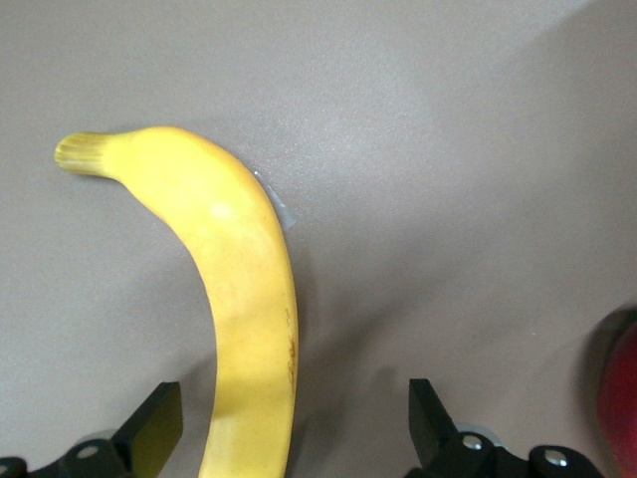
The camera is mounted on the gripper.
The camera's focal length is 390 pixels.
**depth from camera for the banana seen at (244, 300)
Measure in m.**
I'd estimate 0.136 meters.

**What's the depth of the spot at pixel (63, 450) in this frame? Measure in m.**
About 0.173 meters.

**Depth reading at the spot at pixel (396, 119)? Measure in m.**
Roughly 0.172 meters.

